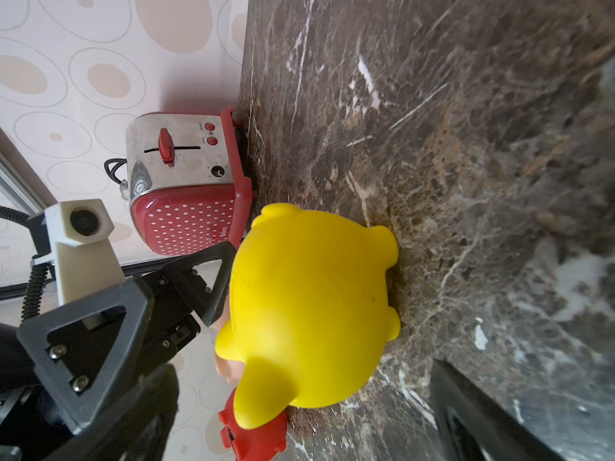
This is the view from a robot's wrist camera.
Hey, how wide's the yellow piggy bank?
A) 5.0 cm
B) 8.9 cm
B
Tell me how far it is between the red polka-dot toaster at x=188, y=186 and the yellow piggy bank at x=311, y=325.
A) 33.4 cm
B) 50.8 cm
A
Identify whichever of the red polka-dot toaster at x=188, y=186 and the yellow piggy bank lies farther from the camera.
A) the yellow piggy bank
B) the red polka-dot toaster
B
